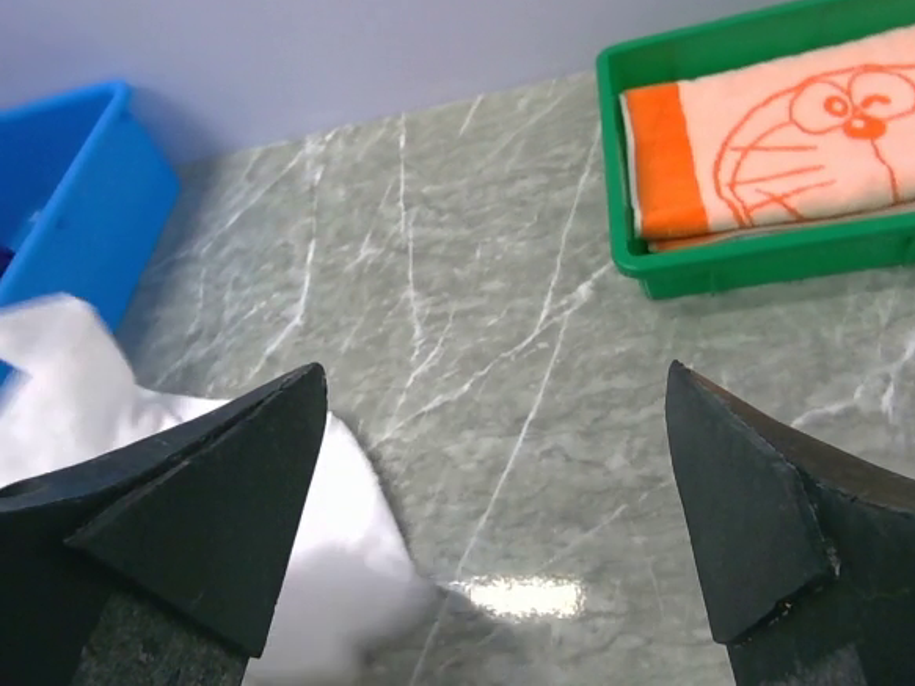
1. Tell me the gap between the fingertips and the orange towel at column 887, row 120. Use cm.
Looks like 44.4 cm.
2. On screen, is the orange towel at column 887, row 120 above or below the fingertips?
In the photo, the orange towel at column 887, row 120 is above the fingertips.
